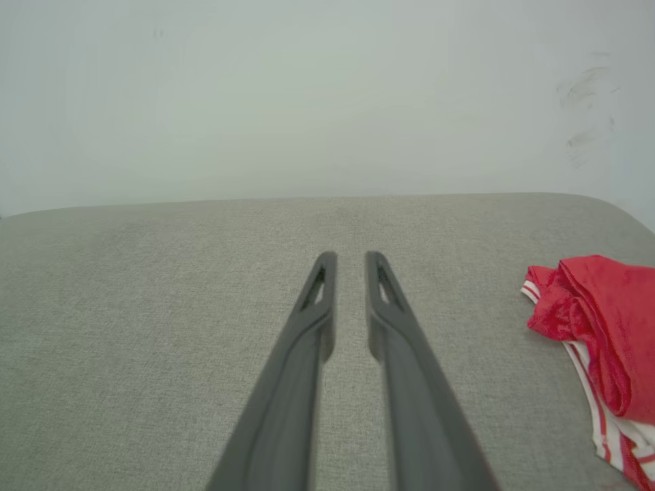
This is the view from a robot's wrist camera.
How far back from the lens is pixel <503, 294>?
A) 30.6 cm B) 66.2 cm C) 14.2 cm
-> A
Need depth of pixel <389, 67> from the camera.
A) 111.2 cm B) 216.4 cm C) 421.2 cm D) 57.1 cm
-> D
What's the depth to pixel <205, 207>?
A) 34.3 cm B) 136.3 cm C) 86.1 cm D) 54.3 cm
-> D
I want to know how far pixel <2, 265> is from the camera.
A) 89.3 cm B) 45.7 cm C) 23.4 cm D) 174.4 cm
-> B
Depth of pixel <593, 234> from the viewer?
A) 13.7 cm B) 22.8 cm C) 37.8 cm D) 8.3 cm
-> C
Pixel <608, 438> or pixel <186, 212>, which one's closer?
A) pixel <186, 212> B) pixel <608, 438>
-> B
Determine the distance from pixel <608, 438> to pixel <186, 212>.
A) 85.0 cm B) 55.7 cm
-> B
